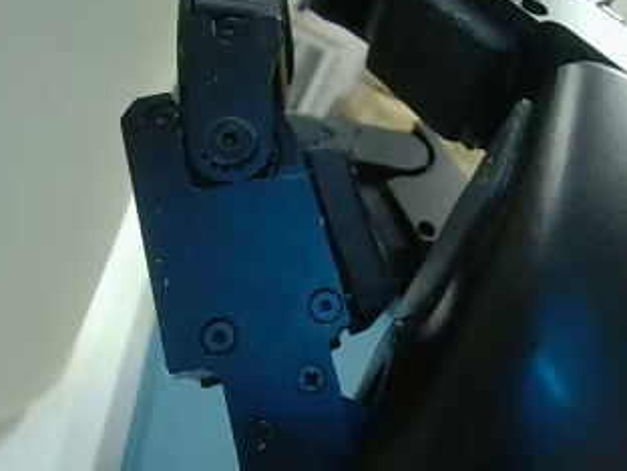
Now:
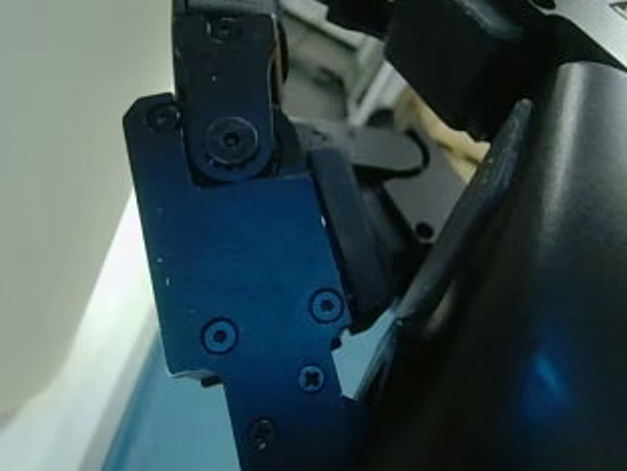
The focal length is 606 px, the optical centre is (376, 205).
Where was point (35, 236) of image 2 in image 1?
[52, 222]
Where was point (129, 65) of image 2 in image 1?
[150, 43]
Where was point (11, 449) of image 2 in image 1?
[21, 453]
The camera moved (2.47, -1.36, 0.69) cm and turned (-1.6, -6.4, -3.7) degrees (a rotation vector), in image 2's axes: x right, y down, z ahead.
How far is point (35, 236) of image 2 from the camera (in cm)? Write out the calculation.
In image 1: (52, 222)
Lens distortion: small
Without the rotation = (52, 222) rotated by (1.6, 6.4, 3.7) degrees = (135, 187)
Disparity in x = 135 − 35 = 100 px
Pixels from centre = 135 − 376 = -241 px
Depth = (focal length × move right − pixels from centre × move ahead) / disparity = (606 × 2.47 − (-241) × 0.69) / 100 = (1496.82 − (-166.29)) / 100 = 1663.11 / 100 = 16.6 cm
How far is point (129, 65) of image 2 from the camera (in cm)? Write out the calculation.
In image 1: (150, 43)
Lens distortion: small
Without the rotation = (150, 43) rotated by (1.6, 6.4, 3.7) degrees = (234, 19)
Disparity in x = 234 − 129 = 105 px
Pixels from centre = 234 − 376 = -142 px
Depth = (focal length × move right − pixels from centre × move ahead) / disparity = (606 × 2.47 − (-142) × 0.69) / 105 = (1496.82 − (-97.98)) / 105 = 1594.8 / 105 = 15.2 cm
